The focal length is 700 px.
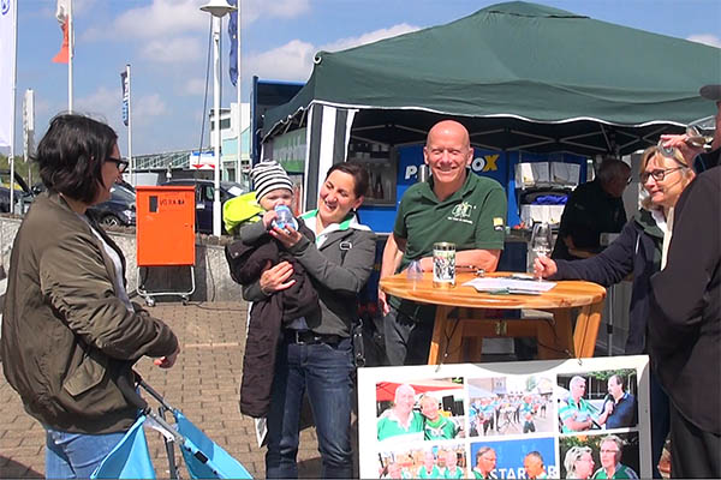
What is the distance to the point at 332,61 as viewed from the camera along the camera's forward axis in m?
5.02

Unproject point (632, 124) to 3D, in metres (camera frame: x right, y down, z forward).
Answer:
(2.04, -0.87, 5.24)

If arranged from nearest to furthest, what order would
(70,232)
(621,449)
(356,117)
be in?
(70,232), (621,449), (356,117)

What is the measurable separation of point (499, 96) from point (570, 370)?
301 centimetres

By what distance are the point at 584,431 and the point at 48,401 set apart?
6.01 feet

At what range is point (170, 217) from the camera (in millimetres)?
8414

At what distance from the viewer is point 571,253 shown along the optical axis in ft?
19.6

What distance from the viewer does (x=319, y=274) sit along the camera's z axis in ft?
9.04

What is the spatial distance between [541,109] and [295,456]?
3299 millimetres

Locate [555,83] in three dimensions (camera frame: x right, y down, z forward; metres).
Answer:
(1.49, -1.19, 5.32)

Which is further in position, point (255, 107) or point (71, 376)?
point (255, 107)

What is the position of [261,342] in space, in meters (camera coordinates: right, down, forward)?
(-0.40, 0.42, 2.83)

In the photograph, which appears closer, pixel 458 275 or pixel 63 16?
pixel 458 275

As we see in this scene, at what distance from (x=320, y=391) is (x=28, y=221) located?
1330mm

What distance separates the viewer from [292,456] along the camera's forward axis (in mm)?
3027

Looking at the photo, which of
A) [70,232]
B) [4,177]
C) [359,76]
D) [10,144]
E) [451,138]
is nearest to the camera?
[70,232]

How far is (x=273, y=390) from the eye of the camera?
9.70 ft

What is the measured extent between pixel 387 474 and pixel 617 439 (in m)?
0.88

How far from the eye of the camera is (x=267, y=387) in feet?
9.34

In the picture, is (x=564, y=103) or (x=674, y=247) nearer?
(x=674, y=247)

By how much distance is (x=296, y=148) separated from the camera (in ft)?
22.4

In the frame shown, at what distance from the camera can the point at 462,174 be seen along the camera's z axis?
10.5ft

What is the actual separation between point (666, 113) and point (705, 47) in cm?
191
